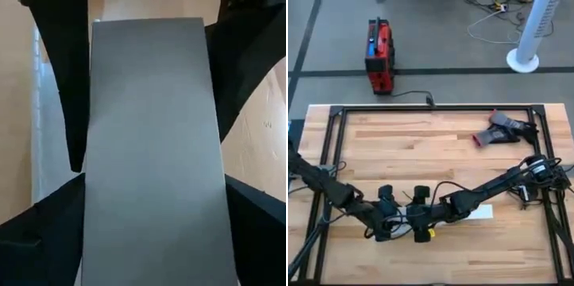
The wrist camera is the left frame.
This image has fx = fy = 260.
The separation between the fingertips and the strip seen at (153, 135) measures 0.03 m.
